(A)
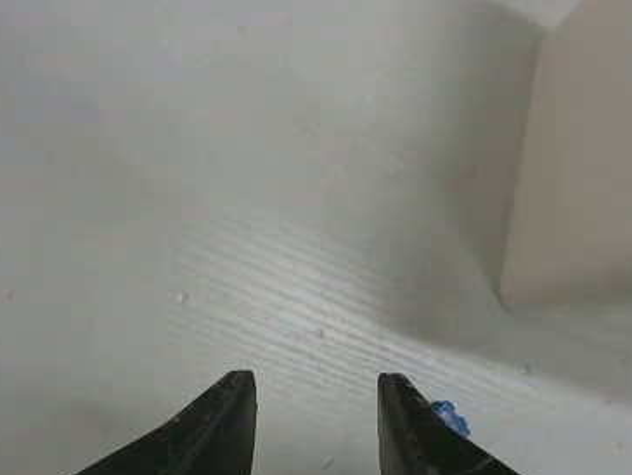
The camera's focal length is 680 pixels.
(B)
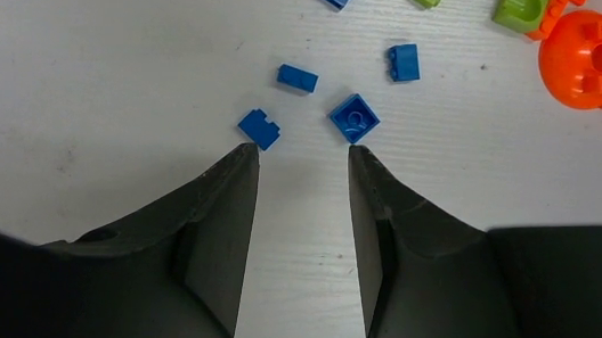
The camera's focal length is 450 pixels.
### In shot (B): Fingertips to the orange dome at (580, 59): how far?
13.6 centimetres.

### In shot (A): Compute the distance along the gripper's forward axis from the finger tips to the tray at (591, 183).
8.9 centimetres.

